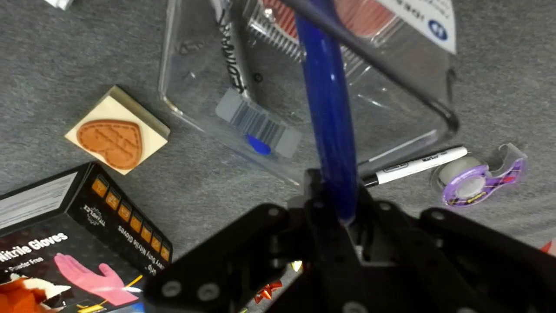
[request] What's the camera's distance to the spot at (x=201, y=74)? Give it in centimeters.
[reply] 23.1 cm
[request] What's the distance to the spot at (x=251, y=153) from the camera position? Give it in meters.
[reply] 0.282 m
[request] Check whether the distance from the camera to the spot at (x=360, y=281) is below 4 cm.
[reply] No
